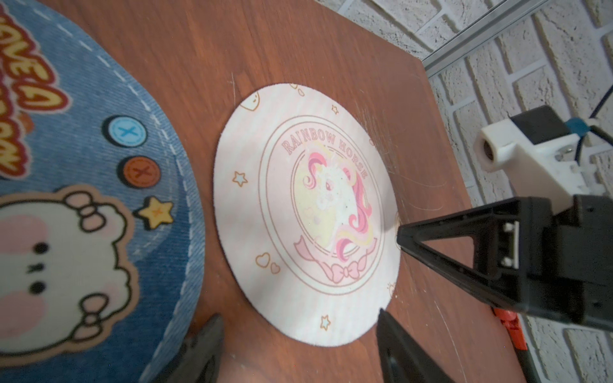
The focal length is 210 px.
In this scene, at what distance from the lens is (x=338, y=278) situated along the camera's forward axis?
5.97 inches

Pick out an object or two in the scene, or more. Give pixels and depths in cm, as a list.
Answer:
- pink horse coaster [291, 109]: 16.3 cm
- blue coaster [99, 166]: 8.7 cm

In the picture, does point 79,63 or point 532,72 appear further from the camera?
point 532,72

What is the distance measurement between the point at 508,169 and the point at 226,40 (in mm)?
237

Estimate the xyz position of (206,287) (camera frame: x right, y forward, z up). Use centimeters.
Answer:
(-4.5, 10.1, -4.0)

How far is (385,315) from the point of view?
88mm

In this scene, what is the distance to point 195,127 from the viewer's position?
116 millimetres

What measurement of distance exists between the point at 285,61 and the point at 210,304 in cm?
17.1

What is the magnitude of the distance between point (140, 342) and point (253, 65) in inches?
6.25

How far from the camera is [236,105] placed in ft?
0.444

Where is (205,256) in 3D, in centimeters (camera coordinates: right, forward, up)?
(-4.7, 10.4, -2.8)

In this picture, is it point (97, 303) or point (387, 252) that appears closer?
point (97, 303)

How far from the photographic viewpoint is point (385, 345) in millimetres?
84

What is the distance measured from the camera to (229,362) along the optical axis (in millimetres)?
100

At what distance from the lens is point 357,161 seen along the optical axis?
0.198 meters

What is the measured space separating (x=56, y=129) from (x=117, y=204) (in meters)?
0.033

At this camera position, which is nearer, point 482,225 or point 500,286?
point 500,286

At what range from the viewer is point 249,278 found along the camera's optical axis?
0.113 metres
